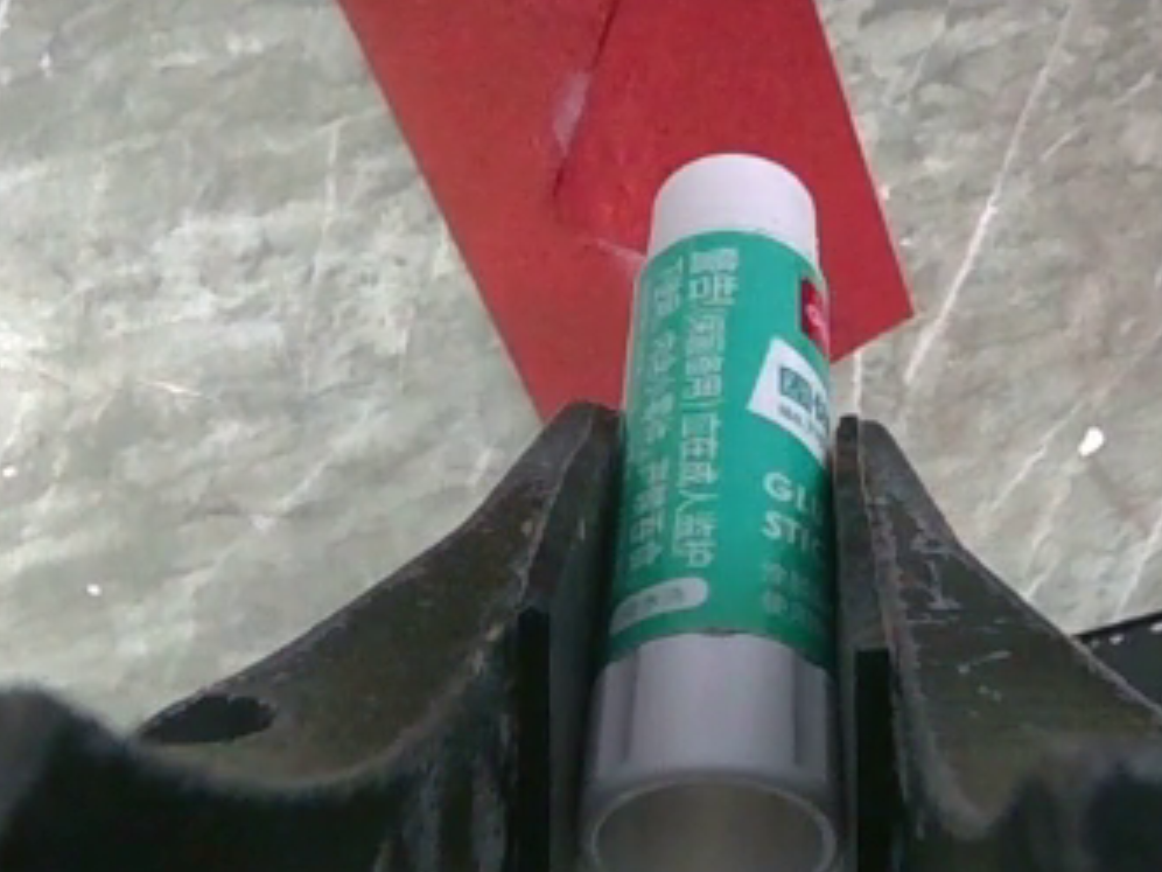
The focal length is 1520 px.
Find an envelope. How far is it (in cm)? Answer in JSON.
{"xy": [575, 1], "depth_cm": 36.1}
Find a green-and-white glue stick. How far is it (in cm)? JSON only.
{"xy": [712, 796], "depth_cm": 11.1}
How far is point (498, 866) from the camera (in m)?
0.082
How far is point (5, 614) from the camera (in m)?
0.341
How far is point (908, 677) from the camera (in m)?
0.084
